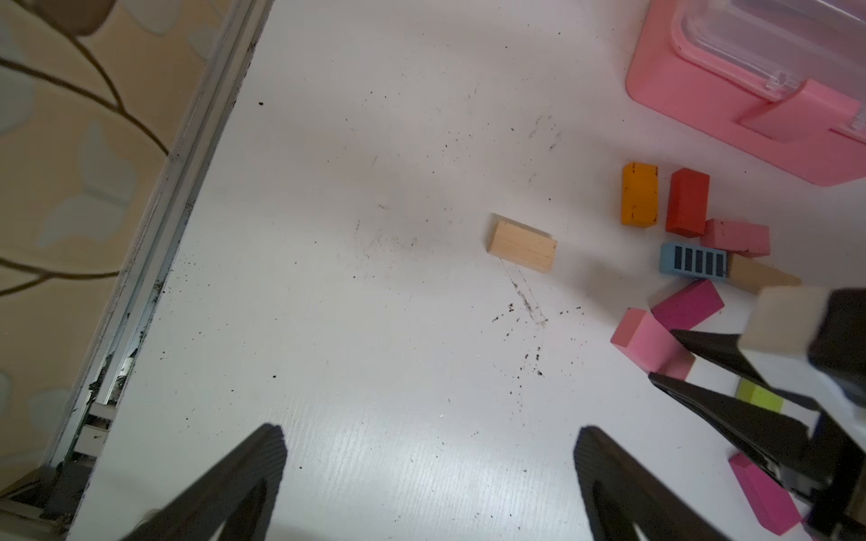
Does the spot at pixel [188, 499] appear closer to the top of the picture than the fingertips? No
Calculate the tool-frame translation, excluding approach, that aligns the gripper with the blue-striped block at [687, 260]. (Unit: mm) Right: 245 mm; down: 35 mm
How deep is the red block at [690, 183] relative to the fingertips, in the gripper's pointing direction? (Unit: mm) About 241 mm
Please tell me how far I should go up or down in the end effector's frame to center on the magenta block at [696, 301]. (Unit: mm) Down: 65 mm
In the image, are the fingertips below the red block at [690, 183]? Yes
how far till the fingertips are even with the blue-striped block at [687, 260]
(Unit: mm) About 199 mm
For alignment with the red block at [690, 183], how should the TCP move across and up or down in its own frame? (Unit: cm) Right: 25.7 cm; up: 2.4 cm
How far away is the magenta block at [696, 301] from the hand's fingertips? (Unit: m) About 0.313 m
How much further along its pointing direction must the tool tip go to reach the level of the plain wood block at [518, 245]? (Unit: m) About 0.195 m
